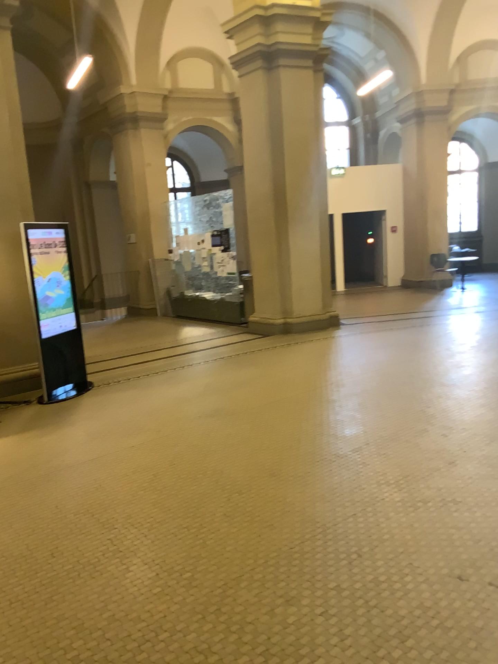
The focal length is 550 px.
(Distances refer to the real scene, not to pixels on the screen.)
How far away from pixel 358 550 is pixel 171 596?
35.6 inches

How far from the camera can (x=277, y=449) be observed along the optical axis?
3.97 m

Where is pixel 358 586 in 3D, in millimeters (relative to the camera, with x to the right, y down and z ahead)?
(476, 1131, 2371)

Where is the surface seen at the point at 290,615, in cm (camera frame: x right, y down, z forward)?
(17, 117, 222)

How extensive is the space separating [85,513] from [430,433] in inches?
96.0

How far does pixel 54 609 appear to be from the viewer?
7.73 feet

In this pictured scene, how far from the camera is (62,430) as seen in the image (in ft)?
15.3

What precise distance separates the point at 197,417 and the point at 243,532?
1984mm

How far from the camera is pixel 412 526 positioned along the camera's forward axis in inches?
110

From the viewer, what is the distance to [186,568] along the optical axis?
2582 millimetres

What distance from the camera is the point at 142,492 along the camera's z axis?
3.40m

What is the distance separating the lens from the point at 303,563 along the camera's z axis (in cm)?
256

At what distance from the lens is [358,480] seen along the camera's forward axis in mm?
3365

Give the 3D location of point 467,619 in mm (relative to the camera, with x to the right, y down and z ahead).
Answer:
(853, 1150, 2135)

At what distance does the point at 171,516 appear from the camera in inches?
121
